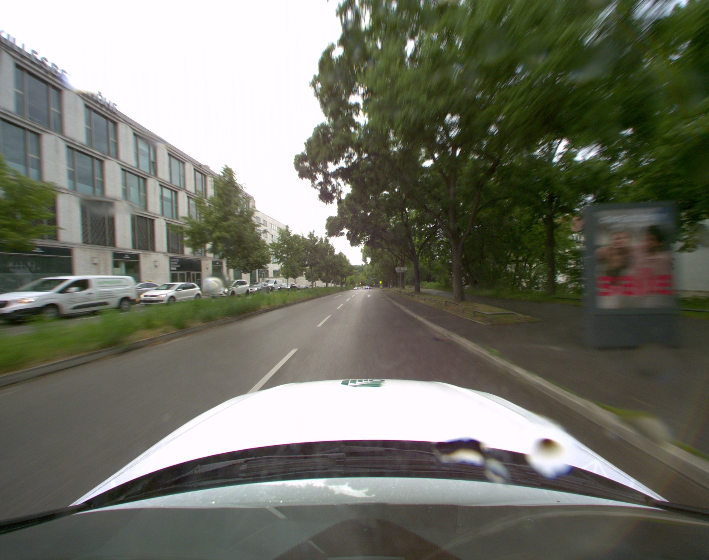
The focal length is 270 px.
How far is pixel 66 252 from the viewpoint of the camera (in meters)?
19.6

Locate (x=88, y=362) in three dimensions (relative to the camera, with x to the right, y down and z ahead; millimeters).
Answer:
(-5311, 1631, 5199)

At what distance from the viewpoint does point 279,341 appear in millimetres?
6719

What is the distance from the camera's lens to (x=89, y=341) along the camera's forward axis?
18.0 feet

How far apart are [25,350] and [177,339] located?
287 centimetres

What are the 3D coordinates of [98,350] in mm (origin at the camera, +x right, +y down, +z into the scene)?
(-5372, 1478, 5468)

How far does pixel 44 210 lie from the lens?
12.4 meters

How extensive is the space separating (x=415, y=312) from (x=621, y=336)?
7192 millimetres

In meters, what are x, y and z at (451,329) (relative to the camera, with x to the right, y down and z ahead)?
(2.58, 1.40, 7.45)

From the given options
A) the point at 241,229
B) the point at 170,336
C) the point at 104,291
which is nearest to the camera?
the point at 170,336

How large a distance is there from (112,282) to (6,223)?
4.25 metres

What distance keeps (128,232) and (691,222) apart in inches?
1631

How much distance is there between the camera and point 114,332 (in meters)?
5.98

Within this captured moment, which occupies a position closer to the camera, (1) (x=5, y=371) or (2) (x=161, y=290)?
(1) (x=5, y=371)

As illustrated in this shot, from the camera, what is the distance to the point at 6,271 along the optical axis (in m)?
16.5

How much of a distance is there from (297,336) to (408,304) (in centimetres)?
927

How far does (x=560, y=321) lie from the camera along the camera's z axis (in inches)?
293

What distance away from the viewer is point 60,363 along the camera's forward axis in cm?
480

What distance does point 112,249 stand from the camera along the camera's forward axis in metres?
23.0

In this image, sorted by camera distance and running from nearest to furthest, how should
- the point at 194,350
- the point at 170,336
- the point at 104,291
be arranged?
the point at 194,350 < the point at 170,336 < the point at 104,291

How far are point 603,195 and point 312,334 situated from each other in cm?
1261

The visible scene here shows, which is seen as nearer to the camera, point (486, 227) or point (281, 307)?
point (281, 307)

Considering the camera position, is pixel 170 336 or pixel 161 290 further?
pixel 161 290
